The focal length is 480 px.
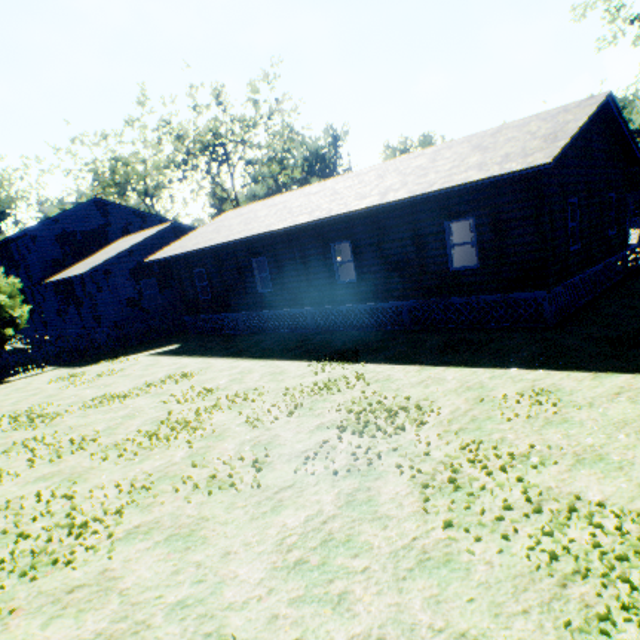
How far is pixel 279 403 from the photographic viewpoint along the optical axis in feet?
37.4

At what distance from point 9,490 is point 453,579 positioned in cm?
852

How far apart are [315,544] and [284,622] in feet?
4.00

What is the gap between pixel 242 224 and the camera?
2381cm

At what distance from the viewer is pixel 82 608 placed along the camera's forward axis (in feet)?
16.5

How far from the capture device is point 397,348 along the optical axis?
1500cm

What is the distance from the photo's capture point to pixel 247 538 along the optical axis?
19.1 feet

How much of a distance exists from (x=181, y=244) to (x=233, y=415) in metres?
17.8

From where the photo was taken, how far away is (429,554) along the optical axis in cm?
490

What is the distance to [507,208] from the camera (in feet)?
47.2

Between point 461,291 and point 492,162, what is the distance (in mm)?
3965

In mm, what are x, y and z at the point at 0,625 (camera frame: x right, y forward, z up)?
(-3528, 4967, -3387)

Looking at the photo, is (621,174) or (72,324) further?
(72,324)

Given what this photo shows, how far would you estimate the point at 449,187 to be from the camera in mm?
14123

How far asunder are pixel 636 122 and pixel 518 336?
73.1 metres

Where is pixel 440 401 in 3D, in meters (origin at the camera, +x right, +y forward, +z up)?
(2.46, 9.53, -1.69)

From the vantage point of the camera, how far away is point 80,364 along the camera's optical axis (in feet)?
78.4

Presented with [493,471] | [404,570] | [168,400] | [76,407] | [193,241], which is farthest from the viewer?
[193,241]

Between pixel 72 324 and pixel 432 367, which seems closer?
pixel 432 367

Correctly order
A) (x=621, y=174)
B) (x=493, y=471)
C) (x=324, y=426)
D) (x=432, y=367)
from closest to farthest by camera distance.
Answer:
(x=493, y=471) < (x=324, y=426) < (x=432, y=367) < (x=621, y=174)

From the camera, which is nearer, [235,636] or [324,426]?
[235,636]

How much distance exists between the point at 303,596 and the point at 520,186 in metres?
12.9

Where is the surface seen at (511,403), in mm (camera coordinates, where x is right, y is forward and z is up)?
(3609, 8778, -1589)
